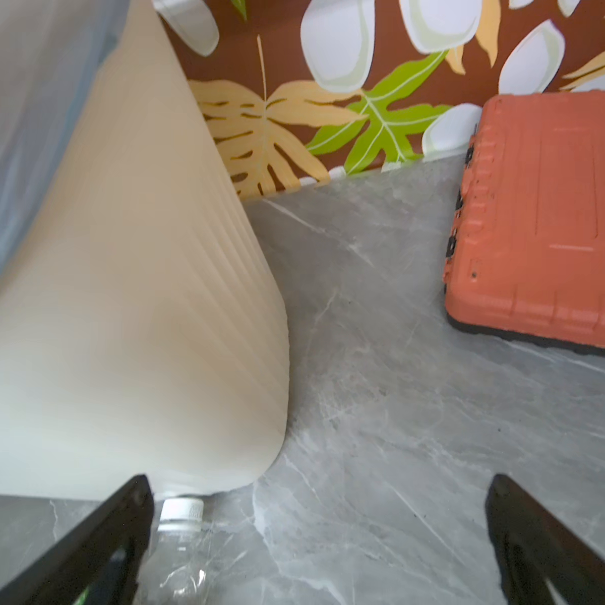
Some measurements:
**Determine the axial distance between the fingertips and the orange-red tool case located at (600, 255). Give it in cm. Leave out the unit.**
18.2

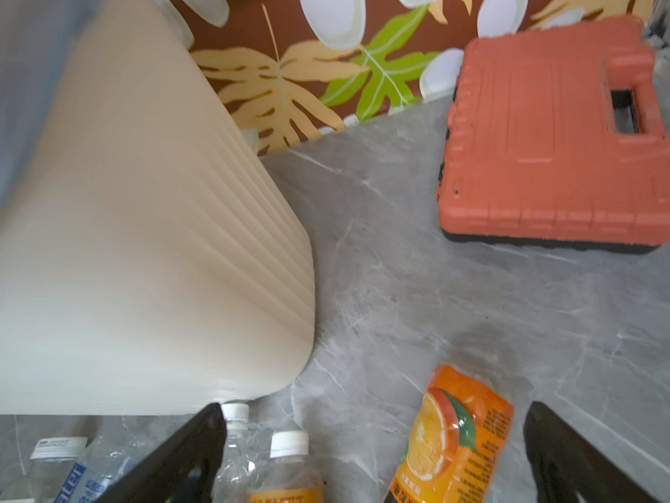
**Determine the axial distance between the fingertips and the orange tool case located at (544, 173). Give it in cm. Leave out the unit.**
20.9

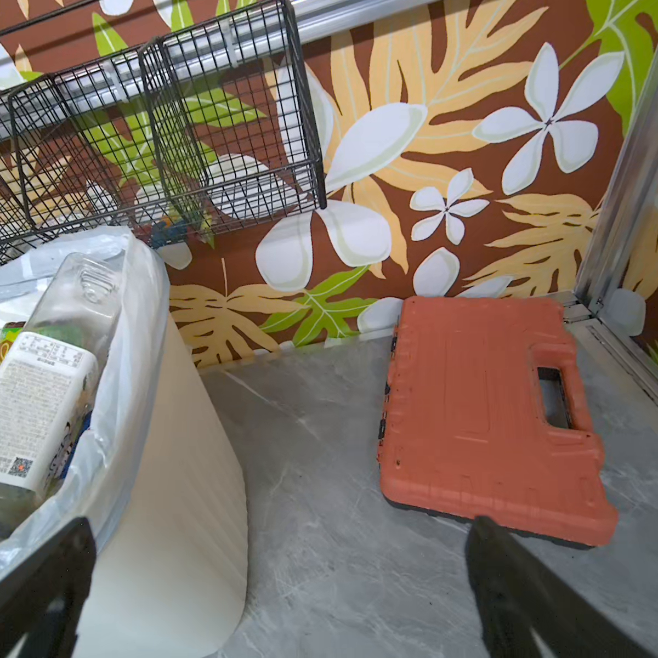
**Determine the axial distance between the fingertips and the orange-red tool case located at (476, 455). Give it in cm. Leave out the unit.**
20.6

